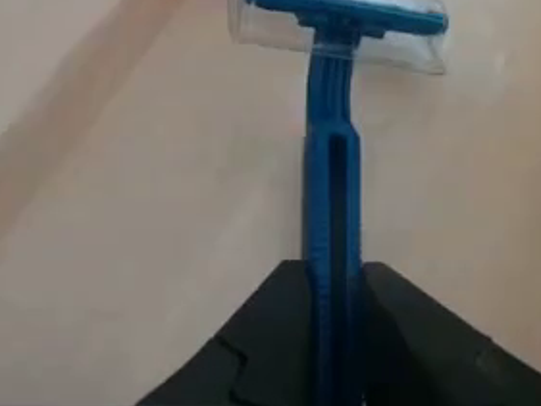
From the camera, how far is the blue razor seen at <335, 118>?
approx. 11.6 cm
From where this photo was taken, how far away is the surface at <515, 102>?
approx. 15.8 cm
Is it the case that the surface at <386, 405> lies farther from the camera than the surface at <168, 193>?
no
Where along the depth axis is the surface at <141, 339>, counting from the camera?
approx. 12.5 cm
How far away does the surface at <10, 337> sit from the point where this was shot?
approx. 12.3 cm
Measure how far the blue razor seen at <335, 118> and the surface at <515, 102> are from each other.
approx. 6.6 cm
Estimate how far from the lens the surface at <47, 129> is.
approx. 14.2 cm
